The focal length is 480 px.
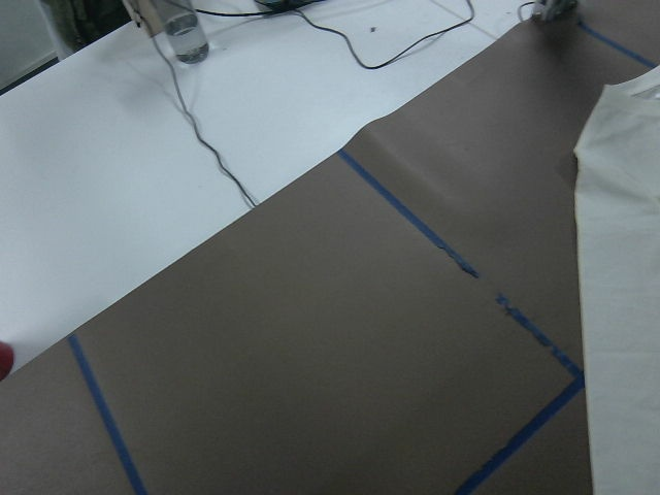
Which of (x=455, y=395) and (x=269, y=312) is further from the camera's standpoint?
(x=269, y=312)

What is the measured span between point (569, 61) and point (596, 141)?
0.464 feet

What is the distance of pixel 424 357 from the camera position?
47.5 cm

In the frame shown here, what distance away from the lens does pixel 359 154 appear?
0.604 meters

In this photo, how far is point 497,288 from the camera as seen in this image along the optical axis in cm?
50.1

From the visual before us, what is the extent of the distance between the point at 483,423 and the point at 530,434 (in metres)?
0.042

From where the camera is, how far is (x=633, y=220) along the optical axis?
0.517m

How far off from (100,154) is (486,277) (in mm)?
625

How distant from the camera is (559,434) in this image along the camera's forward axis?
0.428m

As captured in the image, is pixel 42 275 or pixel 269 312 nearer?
pixel 269 312

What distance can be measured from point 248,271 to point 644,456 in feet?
1.364

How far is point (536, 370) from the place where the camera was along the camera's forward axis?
45.7 centimetres

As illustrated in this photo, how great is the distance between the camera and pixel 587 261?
1.651 ft

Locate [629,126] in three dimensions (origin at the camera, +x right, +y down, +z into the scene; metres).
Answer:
(0.363, -0.151, 0.580)

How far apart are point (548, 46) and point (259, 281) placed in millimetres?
508

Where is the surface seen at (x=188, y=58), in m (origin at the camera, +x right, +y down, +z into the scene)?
(-0.251, -0.339, 0.846)

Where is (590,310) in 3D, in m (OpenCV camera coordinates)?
(0.259, 0.061, 0.478)

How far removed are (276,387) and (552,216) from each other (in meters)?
0.352

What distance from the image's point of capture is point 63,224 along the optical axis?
69.3 cm

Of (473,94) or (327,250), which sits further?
(473,94)

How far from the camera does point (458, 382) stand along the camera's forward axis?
0.460 metres

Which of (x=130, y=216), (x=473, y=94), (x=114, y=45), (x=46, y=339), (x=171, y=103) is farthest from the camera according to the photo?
(x=114, y=45)

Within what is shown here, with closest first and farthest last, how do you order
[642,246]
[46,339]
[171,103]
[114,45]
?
[642,246] < [46,339] < [171,103] < [114,45]
